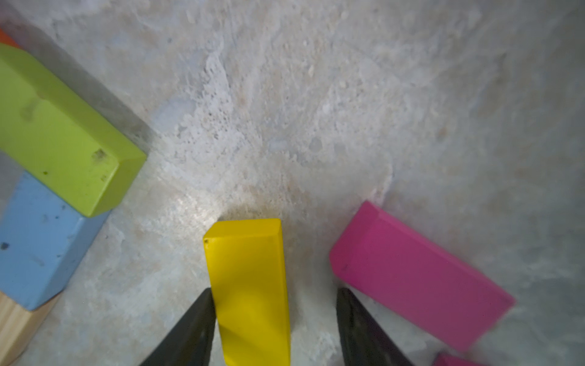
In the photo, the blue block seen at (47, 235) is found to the left of the gripper.
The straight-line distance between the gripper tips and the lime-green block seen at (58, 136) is 10.9 centimetres.
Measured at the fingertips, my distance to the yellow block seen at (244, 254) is 3.3 centimetres.
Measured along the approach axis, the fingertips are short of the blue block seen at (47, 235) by 0.6 centimetres.
